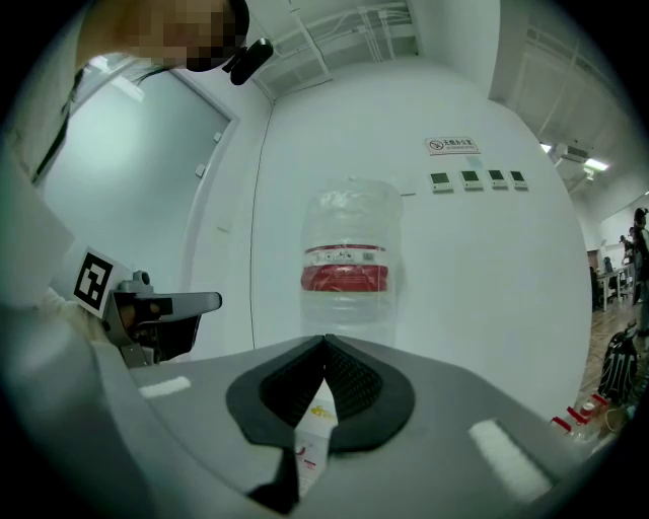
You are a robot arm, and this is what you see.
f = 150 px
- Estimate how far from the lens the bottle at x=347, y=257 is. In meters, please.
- About 0.320 m
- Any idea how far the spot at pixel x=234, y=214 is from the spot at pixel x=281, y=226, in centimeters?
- About 46.9 cm
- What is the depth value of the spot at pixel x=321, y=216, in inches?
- About 14.4 in
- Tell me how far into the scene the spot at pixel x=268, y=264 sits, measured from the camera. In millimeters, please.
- About 732 mm
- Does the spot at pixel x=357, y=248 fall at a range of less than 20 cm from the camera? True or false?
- False
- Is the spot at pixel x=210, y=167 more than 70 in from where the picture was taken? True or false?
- False
